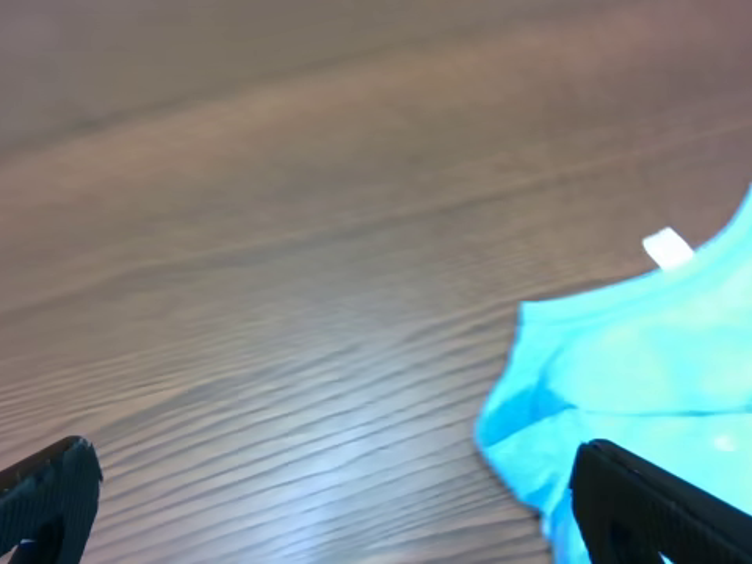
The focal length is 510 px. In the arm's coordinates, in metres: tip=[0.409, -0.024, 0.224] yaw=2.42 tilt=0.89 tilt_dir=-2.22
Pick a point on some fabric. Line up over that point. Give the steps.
Fabric: at (674, 362)
Spot straight below the gripper: (369, 508)
Offset right in the image ≈ 0.192 m
Offset up in the image ≈ 0.083 m
Image right, in the arm's axes = (cos(yaw), sin(yaw)) = (cos(2.42), sin(2.42)) = (-0.751, 0.661)
Image up, in the arm's axes = (-sin(yaw), cos(yaw)) = (-0.661, -0.751)
Move = offset right × image right + offset up × image up = 0.192 × (-0.751, 0.661) + 0.083 × (-0.661, -0.751) = (-0.199, 0.065) m
New position = tip + move = (0.409, -0.024) + (-0.199, 0.065) = (0.210, 0.041) m
Length of the move = √((-0.199)² + 0.065²) = 0.209 m
Lined up already (within 0.02 m)? 0.209 ≥ 0.02, so no
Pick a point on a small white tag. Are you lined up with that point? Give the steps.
Small white tag: at (668, 248)
Spot straight below the gripper: (369, 508)
Offset right in the image ≈ 0.210 m
Offset up in the image ≈ 0.164 m
Image right, in the arm's axes = (cos(yaw), sin(yaw)) = (cos(2.42), sin(2.42)) = (-0.751, 0.661)
Image up, in the arm's axes = (-sin(yaw), cos(yaw)) = (-0.661, -0.751)
Move = offset right × image right + offset up × image up = 0.210 × (-0.751, 0.661) + 0.164 × (-0.661, -0.751) = (-0.266, 0.016) m
New position = tip + move = (0.409, -0.024) + (-0.266, 0.016) = (0.143, -0.008) m
Length of the move = √((-0.266)² + 0.016²) = 0.266 m
Lined up (within 0.02 m)? 0.266 ≥ 0.02, so no
